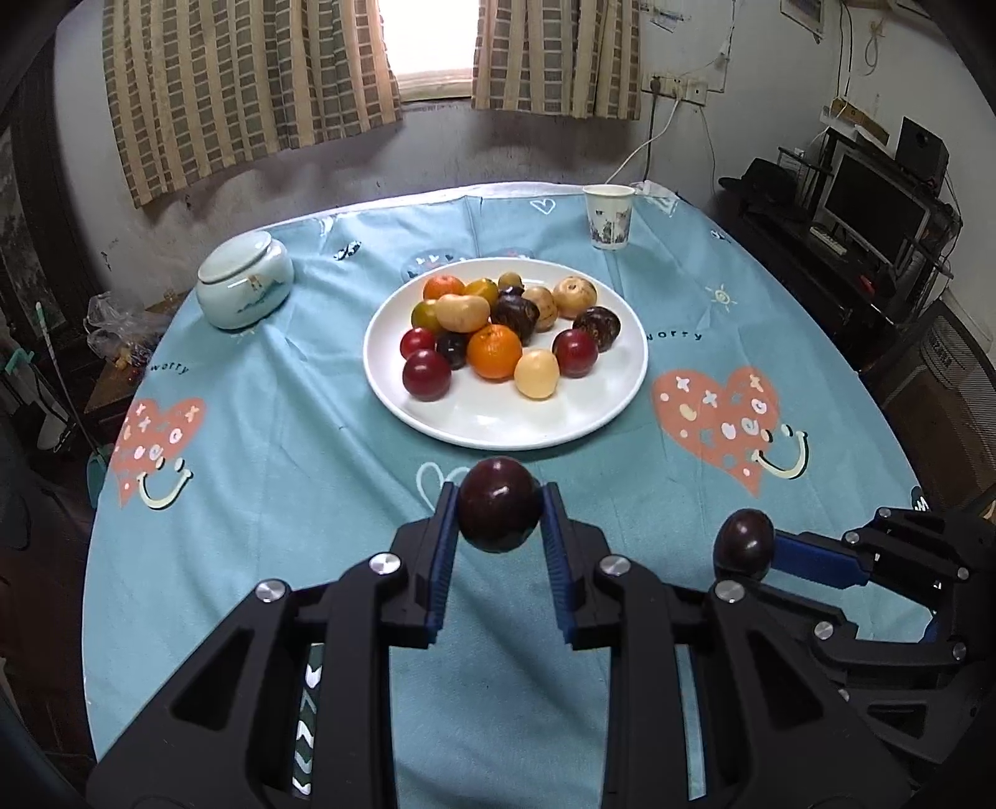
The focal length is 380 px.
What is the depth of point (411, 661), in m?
0.19
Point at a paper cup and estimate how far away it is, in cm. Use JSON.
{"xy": [610, 203], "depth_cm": 43.5}
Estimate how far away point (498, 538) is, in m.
0.10
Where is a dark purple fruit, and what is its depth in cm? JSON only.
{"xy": [499, 501], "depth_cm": 10.2}
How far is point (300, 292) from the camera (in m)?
0.43
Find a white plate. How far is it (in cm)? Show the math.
Pixel: (479, 414)
Endpoints: (363, 354), (647, 354)
Size in pixels = 647 - 363 = 284 px
Physical size ≈ 24.7 cm
Distance = focal length × physical size / size in pixels = 380 × 24.7 / 284 = 33.0 cm
